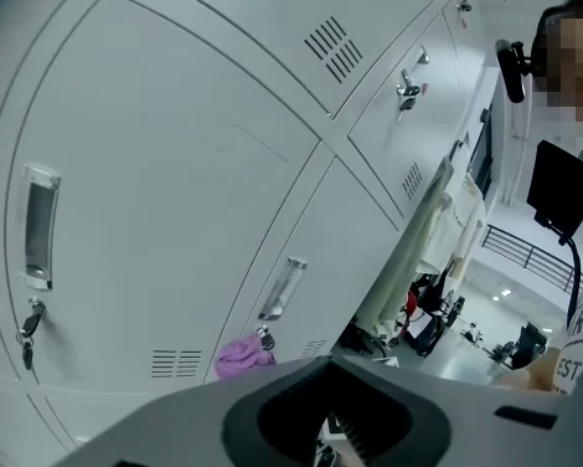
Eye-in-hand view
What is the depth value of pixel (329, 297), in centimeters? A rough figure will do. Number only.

34

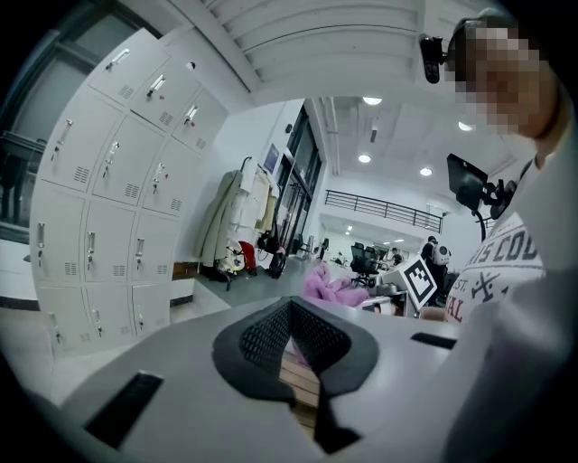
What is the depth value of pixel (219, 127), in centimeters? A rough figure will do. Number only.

85

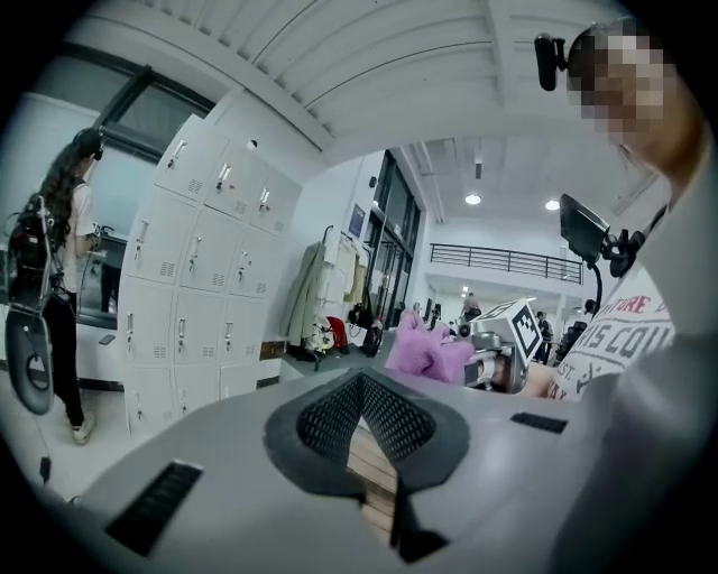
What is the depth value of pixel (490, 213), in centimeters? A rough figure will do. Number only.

596

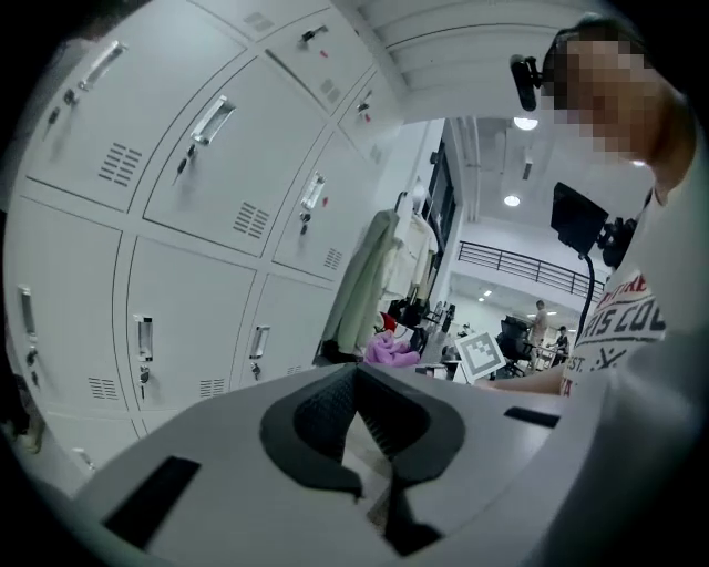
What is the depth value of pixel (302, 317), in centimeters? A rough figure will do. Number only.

54

